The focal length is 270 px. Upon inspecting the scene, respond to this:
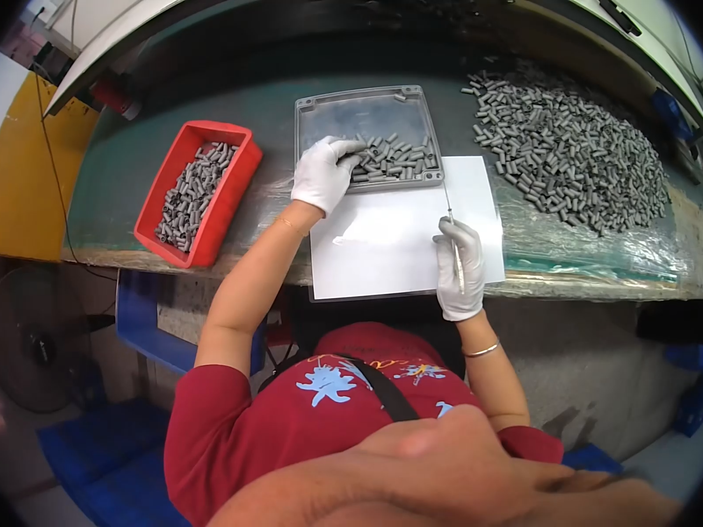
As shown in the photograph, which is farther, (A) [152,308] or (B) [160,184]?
(A) [152,308]

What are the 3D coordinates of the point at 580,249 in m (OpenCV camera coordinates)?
(0.415, -0.027, 0.358)

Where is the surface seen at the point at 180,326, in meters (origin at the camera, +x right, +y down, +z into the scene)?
(-0.633, 0.232, 0.836)

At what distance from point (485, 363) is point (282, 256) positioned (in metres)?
0.31

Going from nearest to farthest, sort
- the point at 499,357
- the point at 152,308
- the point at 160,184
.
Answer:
the point at 499,357
the point at 160,184
the point at 152,308

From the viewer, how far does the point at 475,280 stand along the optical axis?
307 millimetres

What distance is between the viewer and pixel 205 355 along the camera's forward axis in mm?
283

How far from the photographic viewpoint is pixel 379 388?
0.802 feet

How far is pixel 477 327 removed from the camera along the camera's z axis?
33.3 centimetres

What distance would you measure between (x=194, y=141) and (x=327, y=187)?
1.137 feet

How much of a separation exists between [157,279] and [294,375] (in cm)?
89.4

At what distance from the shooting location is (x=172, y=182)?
1.413 ft

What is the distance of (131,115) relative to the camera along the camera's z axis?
56.4 cm

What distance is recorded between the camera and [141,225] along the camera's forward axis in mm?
398

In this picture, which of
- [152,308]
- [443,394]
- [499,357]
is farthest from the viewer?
[152,308]

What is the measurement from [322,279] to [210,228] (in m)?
0.19

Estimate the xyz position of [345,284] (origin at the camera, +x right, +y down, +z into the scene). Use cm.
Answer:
(-0.8, 3.1, 39.8)

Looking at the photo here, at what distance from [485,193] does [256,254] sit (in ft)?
1.17

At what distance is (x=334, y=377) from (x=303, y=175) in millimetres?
243

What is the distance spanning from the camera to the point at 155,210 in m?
0.41

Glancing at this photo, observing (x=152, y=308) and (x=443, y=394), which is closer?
(x=443, y=394)

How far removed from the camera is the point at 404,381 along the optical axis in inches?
10.02
